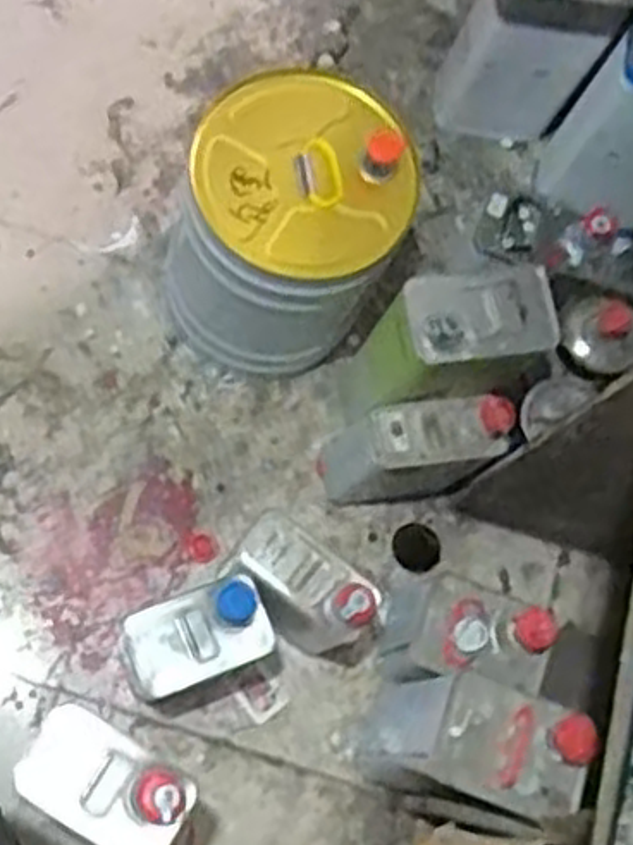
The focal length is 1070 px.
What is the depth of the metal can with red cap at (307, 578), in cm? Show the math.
Endpoints: (240, 543), (365, 639)
True size ≈ 19.6 cm
Apparent size = √((365 - 240)² + (639 - 543)²) = 158 px
Distance = focal length · true size / apparent size = 1070 · 19.6 / 158 = 132.7 cm
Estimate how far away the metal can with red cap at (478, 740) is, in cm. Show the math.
Endpoints: (364, 717), (588, 777)
True size ≈ 26.8 cm
Apparent size = √((588 - 364)² + (777 - 717)²) = 232 px
Distance = focal length · true size / apparent size = 1070 · 26.8 / 232 = 123.6 cm
